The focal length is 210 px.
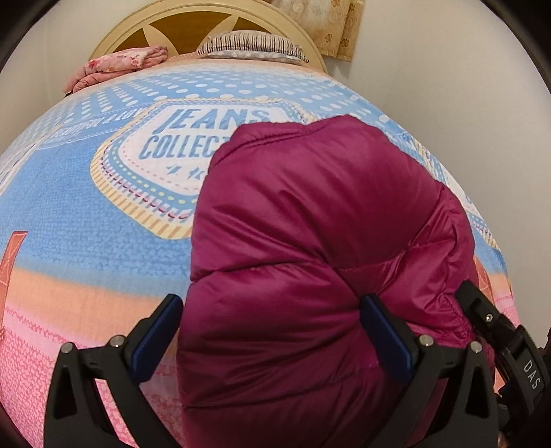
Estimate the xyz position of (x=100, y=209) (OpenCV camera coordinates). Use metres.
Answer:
(-0.186, -0.028, 0.177)

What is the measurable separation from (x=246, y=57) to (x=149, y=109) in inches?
33.46

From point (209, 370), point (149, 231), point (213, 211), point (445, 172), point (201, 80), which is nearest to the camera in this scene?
point (209, 370)

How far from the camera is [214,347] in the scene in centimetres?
8.8

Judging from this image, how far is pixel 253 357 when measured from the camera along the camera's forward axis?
0.088m

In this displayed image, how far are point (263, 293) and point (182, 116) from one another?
35.5 centimetres

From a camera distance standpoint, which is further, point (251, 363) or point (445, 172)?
point (445, 172)

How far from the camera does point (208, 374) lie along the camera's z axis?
0.082 metres

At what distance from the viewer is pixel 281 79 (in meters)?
0.561

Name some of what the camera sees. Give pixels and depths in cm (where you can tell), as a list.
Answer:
- folded pink floral cloth [117, 65]
- striped pillow [251, 45]
- magenta puffer jacket [310, 241]: 10.6 cm

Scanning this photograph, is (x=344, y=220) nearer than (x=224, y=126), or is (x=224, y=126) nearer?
(x=344, y=220)

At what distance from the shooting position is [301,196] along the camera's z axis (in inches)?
4.08

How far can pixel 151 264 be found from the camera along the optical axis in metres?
0.156

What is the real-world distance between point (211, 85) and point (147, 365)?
59.3 cm

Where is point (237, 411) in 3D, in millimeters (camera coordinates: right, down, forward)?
(-15, 84, 74)

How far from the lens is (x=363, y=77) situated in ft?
3.973

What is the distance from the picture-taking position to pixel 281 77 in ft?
1.926

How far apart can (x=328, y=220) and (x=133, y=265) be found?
0.515 feet
